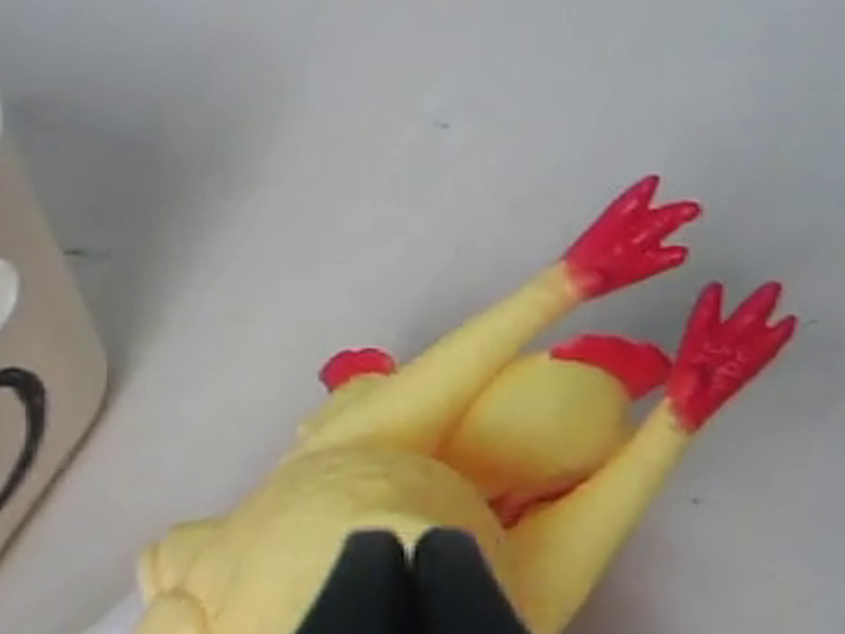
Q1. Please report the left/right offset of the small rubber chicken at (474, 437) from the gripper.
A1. Right: 0.7 inches.

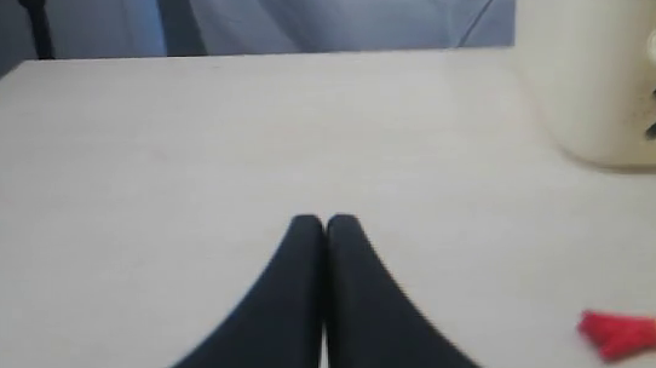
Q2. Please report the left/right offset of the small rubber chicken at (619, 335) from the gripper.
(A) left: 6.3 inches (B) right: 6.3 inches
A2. B

